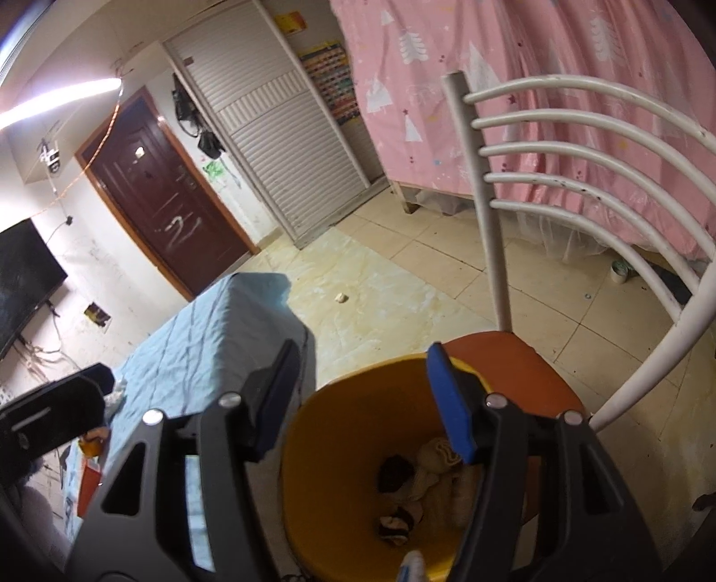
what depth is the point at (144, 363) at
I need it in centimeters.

Maybe 28.0 centimeters.

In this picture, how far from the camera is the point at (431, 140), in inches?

Depth: 44.3 inches.

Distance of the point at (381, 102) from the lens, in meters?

The point at (381, 102) sits about 1.210 meters away.

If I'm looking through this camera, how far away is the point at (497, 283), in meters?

About 0.405 meters from the camera.

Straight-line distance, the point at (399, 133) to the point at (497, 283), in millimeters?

Approximately 1143 millimeters.

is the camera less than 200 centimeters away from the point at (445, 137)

yes

